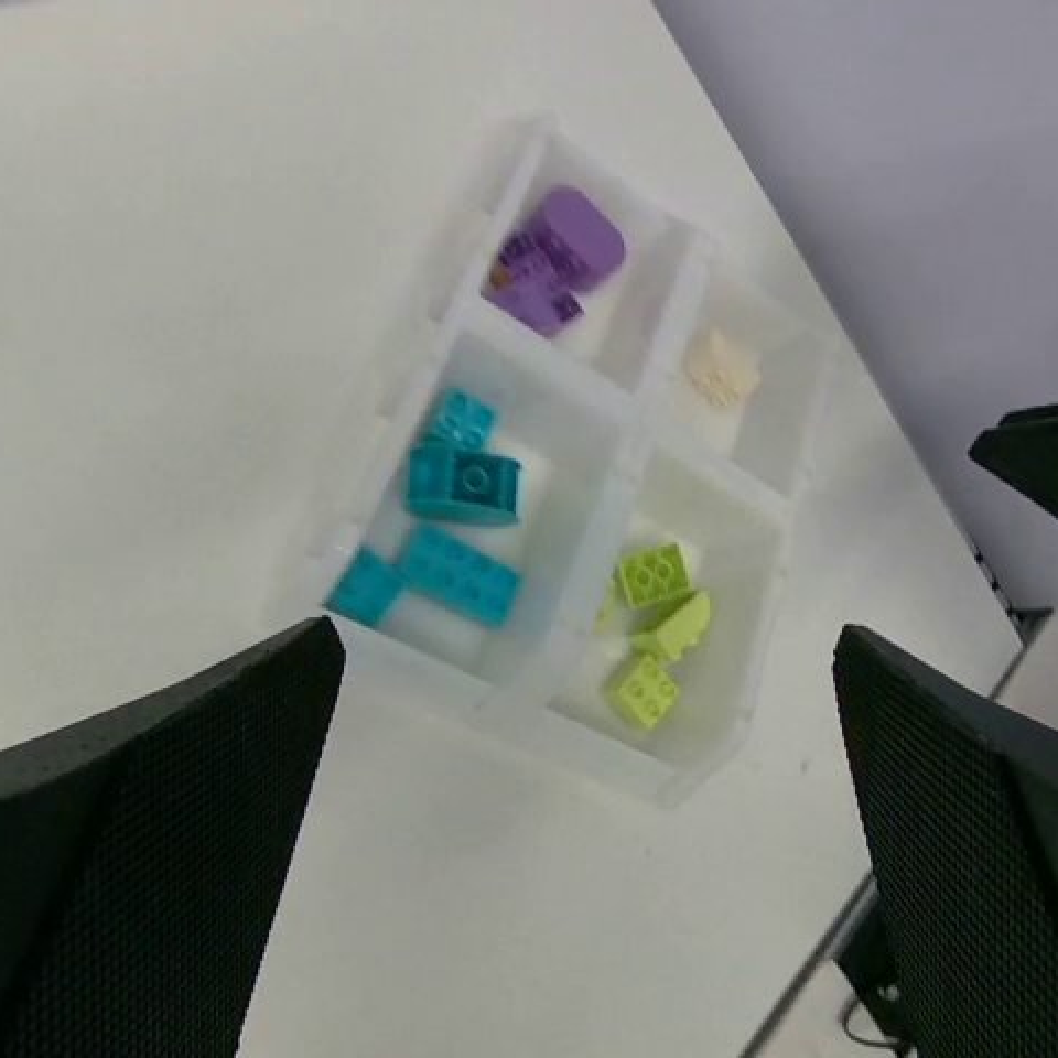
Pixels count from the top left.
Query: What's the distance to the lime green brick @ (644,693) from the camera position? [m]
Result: Roughly 0.511 m.
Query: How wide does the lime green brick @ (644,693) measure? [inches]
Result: Just about 1.5 in.
